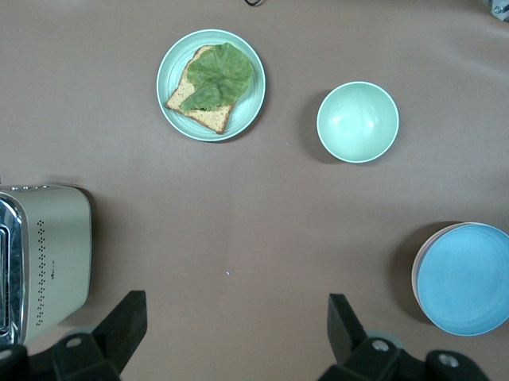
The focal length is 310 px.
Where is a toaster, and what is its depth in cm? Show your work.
Pixel: (44, 218)
Edges: (45, 185), (45, 330)
Apparent size = 330 - 185 = 145 px
Physical size ~ 24.1 cm
Depth = focal length * physical size / apparent size = 310 * 24.1 / 145 = 51.5 cm
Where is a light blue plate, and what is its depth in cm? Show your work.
Pixel: (179, 55)
Edges: (211, 29), (211, 140)
Apparent size = 140 - 29 = 111 px
Physical size ~ 20.0 cm
Depth = focal length * physical size / apparent size = 310 * 20.0 / 111 = 55.9 cm
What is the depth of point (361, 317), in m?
0.589
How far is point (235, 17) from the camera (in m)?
0.565
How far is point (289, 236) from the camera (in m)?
0.587
